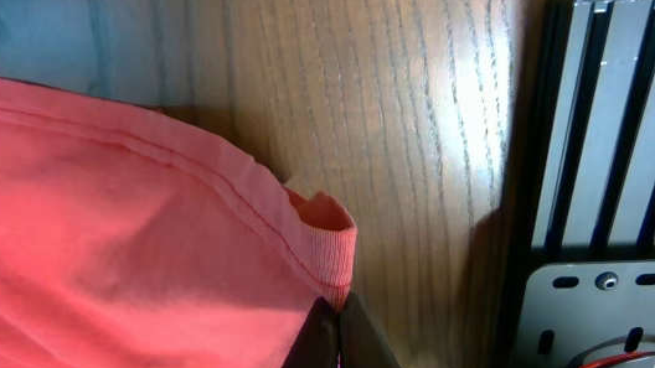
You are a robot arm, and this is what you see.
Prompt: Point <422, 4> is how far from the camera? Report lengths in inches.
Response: 5.9 inches

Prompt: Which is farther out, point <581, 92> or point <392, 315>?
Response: point <392, 315>

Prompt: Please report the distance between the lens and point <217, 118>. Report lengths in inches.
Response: 6.7 inches

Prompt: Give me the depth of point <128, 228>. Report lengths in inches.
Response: 7.2 inches

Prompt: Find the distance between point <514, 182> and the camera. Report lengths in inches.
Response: 7.1 inches

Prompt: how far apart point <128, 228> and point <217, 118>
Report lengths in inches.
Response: 2.6 inches

